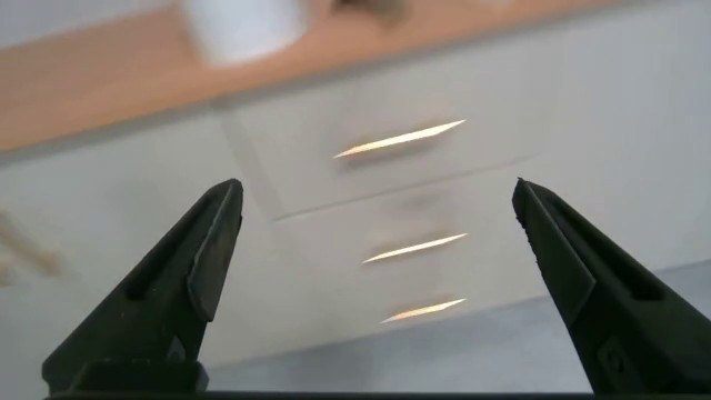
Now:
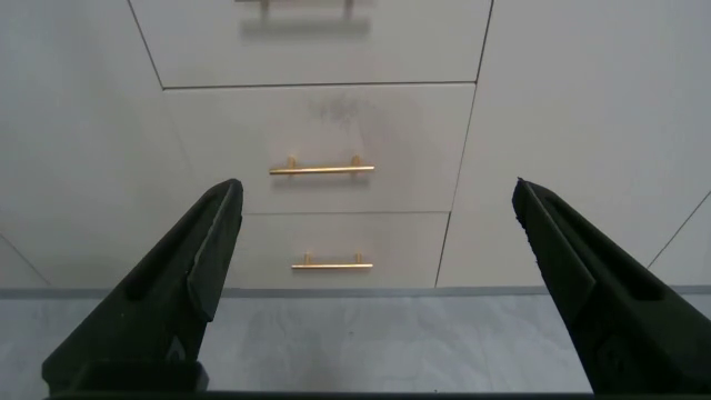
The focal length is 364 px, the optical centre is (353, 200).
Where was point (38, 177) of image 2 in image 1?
hidden
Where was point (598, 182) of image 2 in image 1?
[648, 214]
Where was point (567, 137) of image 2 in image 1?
[617, 192]
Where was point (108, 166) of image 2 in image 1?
[247, 295]
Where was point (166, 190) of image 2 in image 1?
[293, 301]
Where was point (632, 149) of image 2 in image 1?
[674, 187]
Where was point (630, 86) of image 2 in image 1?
[664, 149]
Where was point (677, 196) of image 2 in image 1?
out of view
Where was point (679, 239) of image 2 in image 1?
out of view
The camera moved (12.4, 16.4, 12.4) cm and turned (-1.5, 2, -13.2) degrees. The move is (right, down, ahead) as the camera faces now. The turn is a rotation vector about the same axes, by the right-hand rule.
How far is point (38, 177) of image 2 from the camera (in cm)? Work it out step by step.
Same point in image 1: hidden, so can't triangulate
Depth ≈ 58.7 cm
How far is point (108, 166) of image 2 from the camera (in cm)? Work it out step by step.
Same point in image 1: (247, 295)
Lens distortion: small
Corrected for the turn = (247, 295) rotated by (1.5, -2, 13.2) degrees = (216, 258)
Disparity in x = 216 − 108 = 108 px
Pixels from centre = 216 − 353 = -137 px
Depth = (focal length × move right − pixels from centre × move ahead) / disparity = (364 × 12.4 − (-137) × 12.4) / 108 = (4513.6 − (-1698.8)) / 108 = 6212.4 / 108 = 57.5 cm
